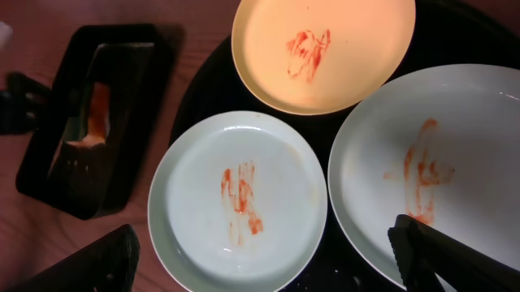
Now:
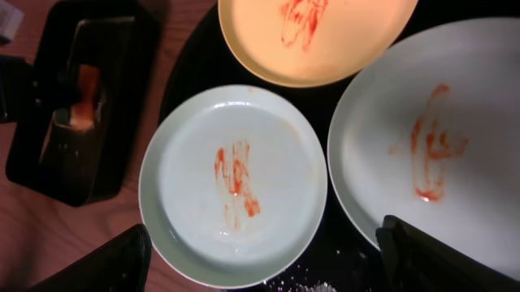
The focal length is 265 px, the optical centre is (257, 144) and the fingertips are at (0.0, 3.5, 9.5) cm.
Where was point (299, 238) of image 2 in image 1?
[298, 257]
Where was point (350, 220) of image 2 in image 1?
[349, 240]
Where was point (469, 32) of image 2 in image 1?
[457, 74]
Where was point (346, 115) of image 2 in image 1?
[346, 142]
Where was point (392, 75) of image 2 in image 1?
[387, 107]
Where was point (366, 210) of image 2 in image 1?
[363, 232]
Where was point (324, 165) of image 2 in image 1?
[325, 188]
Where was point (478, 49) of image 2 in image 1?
[465, 91]
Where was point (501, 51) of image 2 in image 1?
[487, 93]
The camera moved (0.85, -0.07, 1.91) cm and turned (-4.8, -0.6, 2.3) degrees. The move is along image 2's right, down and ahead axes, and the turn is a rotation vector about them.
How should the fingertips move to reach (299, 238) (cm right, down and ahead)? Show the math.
Match in image 1: (298, 257)
Lens distortion: small
Without the rotation = (298, 257) rotated by (4.8, 0.6, -2.3) degrees = (303, 230)
Shift in y = 230 - 238 = -8 px, too small to triangulate
Depth by eye ≈ 22.2 cm
Right of the camera = (x - centre x) · depth / focal length = (299 - 257) · 22.2 / 265 = 3.5 cm
Down from the camera = (y - centre y) · depth / focal length = (238 - 144) · 22.2 / 265 = 7.9 cm
Offset = (right, down, depth) - fingertips = (3.5, 7.9, 22.2) - (0.0, 3.5, 9.5) = (3.5, 4.4, 12.7) cm
Between the fingers? no
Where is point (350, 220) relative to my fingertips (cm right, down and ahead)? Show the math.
Match in image 1: (349, 240)
Lens distortion: small
Without the rotation = (349, 240) rotated by (4.8, 0.6, -2.3) degrees = (353, 212)
Shift in y = 212 - 220 = -8 px, too small to triangulate
Depth by eye ≈ 22.1 cm
Right of the camera = (x - centre x) · depth / focal length = (350 - 257) · 22.1 / 265 = 7.8 cm
Down from the camera = (y - centre y) · depth / focal length = (220 - 144) · 22.1 / 265 = 6.3 cm
Offset = (right, down, depth) - fingertips = (7.8, 6.3, 22.1) - (0.0, 3.5, 9.5) = (7.8, 2.8, 12.6) cm
Between the fingers? no
